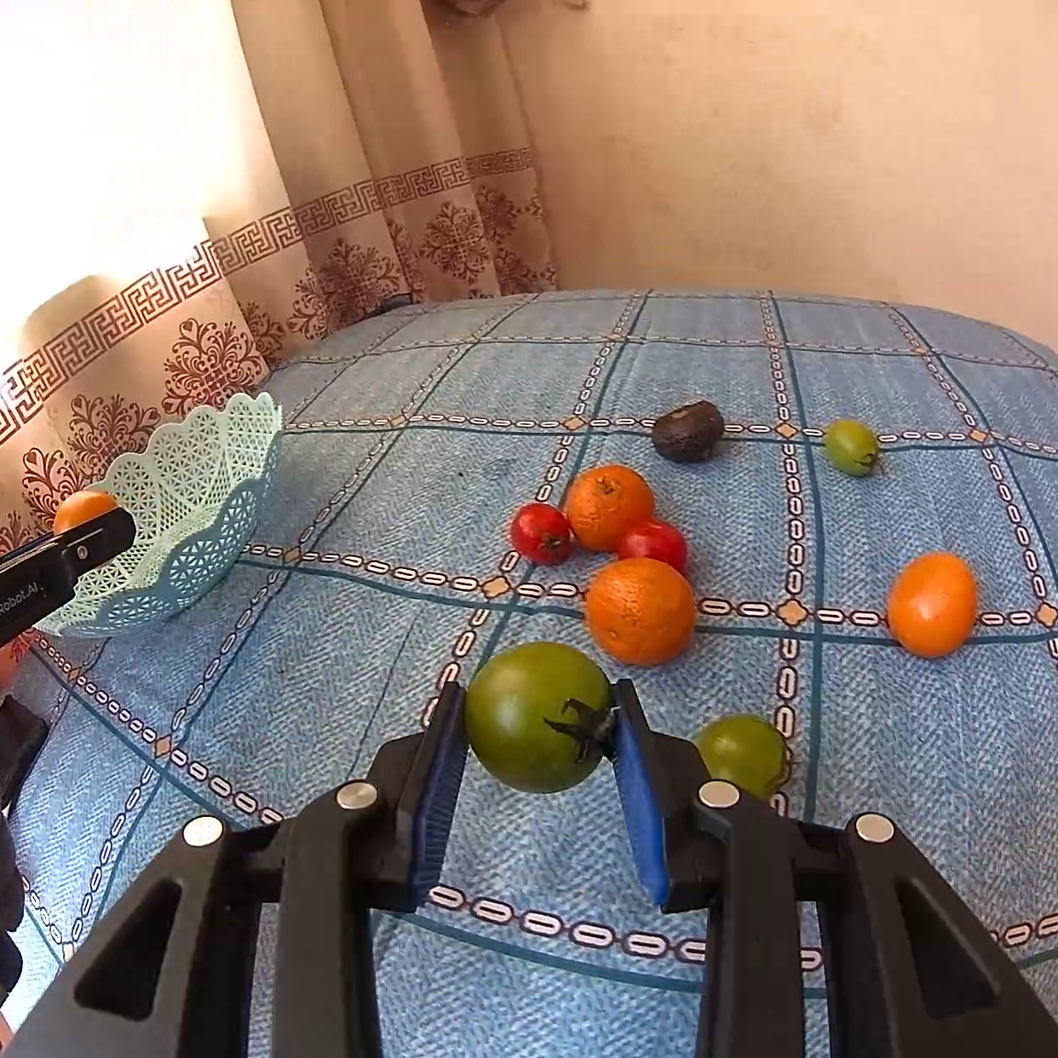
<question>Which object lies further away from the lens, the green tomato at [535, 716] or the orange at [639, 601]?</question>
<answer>Looks like the orange.</answer>
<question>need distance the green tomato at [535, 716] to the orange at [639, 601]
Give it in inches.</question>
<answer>Best guess: 2.9 in.</answer>
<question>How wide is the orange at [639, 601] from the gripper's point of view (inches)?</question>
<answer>My estimate is 1.5 in.</answer>
